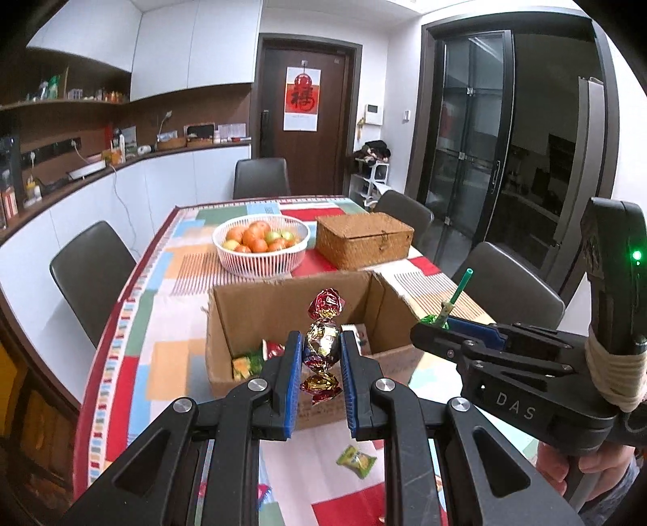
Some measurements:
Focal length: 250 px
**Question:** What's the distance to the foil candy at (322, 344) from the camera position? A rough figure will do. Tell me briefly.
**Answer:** Estimated at 0.1 metres.

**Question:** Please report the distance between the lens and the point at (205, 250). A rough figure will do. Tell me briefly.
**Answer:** 0.7 metres.

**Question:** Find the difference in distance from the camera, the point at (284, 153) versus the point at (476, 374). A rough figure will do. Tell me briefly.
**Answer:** About 2.1 metres further away.

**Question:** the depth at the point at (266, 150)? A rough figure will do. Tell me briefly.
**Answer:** It's roughly 2.1 metres from the lens.

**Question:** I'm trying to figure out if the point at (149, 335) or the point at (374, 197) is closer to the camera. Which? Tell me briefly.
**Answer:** Should be the point at (149, 335).

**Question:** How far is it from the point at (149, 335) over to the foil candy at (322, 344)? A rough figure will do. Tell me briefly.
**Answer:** roughly 0.4 metres

